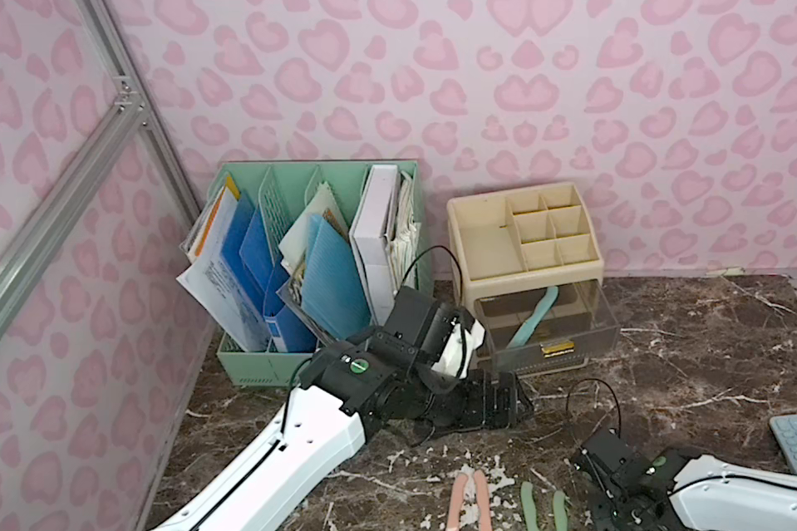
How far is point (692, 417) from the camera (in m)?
1.030
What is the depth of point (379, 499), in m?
0.940
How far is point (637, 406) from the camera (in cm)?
104.5
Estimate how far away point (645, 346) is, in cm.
112.9
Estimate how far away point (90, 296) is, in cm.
88.2
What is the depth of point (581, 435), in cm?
100.8
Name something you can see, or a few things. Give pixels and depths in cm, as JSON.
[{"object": "blue folders in organizer", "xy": [255, 275], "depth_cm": 99.7}]
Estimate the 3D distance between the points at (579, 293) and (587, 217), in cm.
12.3
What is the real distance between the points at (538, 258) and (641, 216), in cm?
33.8
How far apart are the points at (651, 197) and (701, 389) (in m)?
0.358
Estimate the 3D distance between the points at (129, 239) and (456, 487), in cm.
64.5
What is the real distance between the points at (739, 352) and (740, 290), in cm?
16.0
